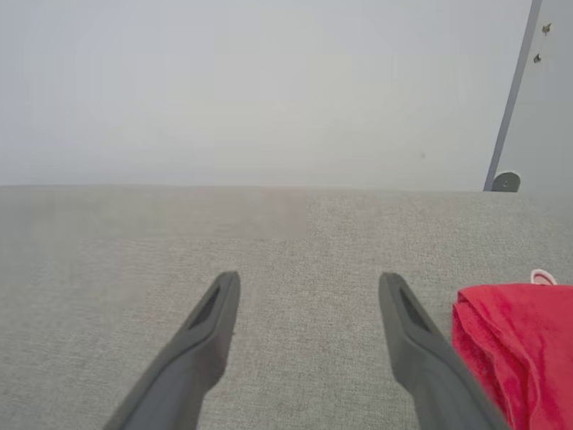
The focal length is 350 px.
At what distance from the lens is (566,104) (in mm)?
478

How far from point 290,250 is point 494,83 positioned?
15.46 inches

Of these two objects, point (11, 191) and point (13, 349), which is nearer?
point (13, 349)

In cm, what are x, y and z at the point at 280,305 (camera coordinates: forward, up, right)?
(26.0, -6.6, -0.4)

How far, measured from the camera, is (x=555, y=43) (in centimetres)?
43.7

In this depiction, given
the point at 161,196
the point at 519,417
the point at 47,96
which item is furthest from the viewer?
the point at 47,96

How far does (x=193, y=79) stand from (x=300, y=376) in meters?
0.488

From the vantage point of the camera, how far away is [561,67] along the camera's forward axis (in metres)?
0.452

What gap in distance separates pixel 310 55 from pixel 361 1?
0.310 ft

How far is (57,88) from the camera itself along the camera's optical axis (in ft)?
2.029

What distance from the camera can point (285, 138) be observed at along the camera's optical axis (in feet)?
1.930

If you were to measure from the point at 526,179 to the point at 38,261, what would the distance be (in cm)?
67.0

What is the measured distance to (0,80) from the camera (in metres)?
0.630

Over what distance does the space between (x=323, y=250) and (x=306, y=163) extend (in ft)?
1.069

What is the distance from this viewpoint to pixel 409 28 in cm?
45.8

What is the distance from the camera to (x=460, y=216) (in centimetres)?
33.6

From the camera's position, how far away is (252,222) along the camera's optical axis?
1.151 ft

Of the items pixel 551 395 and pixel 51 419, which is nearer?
pixel 551 395

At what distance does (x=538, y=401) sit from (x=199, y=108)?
0.566 metres

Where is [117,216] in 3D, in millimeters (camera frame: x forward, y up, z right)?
(389, -2, -181)

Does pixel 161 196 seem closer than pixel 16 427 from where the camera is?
No

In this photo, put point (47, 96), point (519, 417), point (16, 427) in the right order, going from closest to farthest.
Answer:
1. point (519, 417)
2. point (16, 427)
3. point (47, 96)

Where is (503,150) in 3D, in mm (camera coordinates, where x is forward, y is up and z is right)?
(537, 101, 341)
